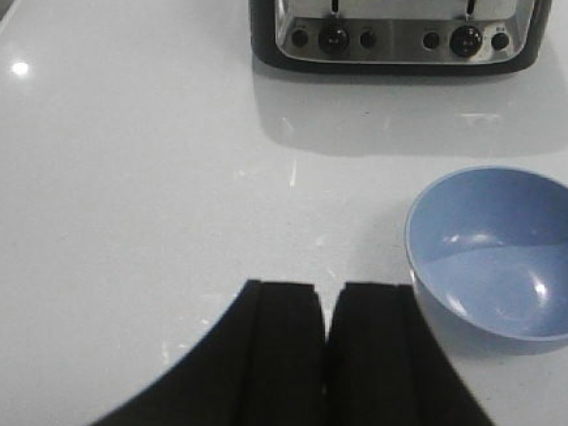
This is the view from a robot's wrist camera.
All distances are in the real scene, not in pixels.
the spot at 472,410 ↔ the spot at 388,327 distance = 23 millimeters
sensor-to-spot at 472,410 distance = 81 millimeters
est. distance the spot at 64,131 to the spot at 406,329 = 508 millimeters
